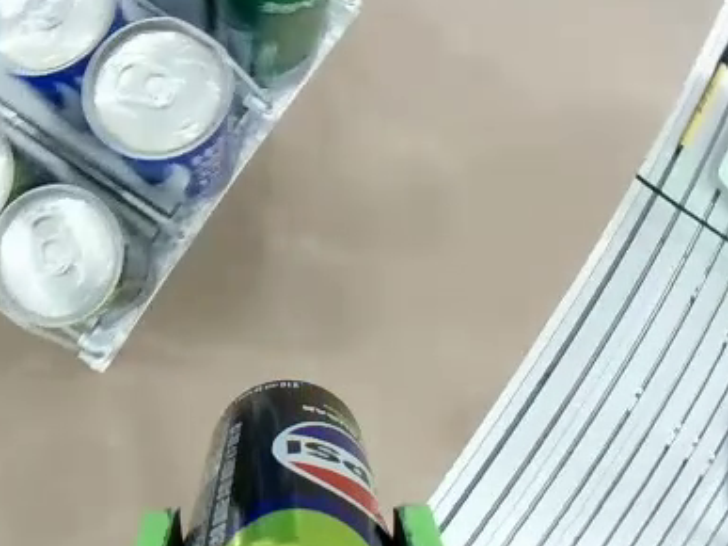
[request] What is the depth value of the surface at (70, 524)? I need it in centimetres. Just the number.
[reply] 34.5
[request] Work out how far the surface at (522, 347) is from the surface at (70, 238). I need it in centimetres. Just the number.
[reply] 26.8
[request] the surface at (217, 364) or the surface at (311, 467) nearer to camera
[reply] surface at (311, 467)
